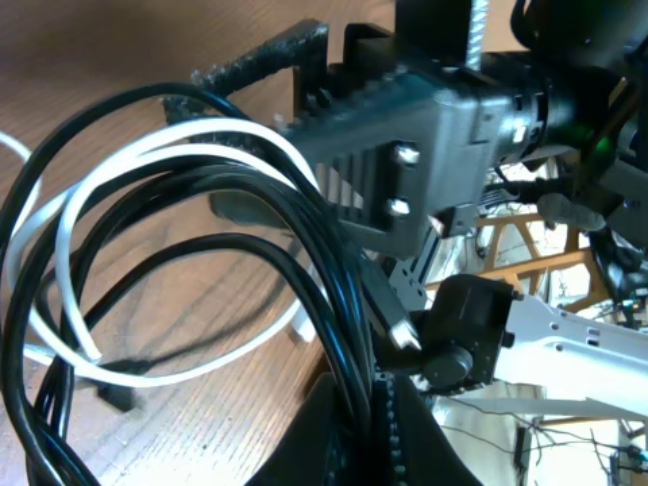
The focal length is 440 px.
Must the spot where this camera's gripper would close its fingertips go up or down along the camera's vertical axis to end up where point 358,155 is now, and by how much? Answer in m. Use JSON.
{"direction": "up", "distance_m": 0.063}

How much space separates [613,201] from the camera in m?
0.196

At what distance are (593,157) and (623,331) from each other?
0.196 meters

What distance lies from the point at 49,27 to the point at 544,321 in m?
0.430

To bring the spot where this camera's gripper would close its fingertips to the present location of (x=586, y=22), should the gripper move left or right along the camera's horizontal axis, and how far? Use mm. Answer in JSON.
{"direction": "right", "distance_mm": 97}

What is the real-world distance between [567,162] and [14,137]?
33.9 cm

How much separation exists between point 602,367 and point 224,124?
12.83 inches

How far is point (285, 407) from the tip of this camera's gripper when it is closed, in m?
0.328

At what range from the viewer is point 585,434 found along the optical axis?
8.312ft

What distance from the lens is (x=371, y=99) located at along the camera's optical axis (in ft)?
0.448

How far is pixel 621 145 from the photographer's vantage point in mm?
187

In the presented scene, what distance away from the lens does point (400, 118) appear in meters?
0.132

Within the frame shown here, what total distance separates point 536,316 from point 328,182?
0.850 feet

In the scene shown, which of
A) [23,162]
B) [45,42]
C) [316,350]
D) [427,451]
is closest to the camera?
[427,451]

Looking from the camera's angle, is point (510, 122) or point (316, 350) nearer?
point (510, 122)

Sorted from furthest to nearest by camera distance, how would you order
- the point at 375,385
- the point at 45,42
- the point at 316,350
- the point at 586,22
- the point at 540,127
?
1. the point at 316,350
2. the point at 45,42
3. the point at 540,127
4. the point at 586,22
5. the point at 375,385

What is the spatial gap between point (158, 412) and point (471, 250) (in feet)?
7.006

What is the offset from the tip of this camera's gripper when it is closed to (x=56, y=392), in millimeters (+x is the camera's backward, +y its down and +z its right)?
(-25, 5, -77)

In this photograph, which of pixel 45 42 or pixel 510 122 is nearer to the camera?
pixel 510 122

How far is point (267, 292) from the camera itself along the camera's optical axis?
1.354ft

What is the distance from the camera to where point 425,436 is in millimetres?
66

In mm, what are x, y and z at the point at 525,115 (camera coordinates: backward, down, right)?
(-185, -56, 89)

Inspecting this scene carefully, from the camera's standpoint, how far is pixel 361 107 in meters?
0.135

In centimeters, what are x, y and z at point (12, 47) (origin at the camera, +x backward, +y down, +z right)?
(-31.3, -13.1, -20.7)

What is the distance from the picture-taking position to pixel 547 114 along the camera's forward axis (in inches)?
7.43

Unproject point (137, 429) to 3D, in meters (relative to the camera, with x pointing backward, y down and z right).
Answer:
(-0.316, 0.130, -0.128)

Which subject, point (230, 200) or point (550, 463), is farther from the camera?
point (550, 463)
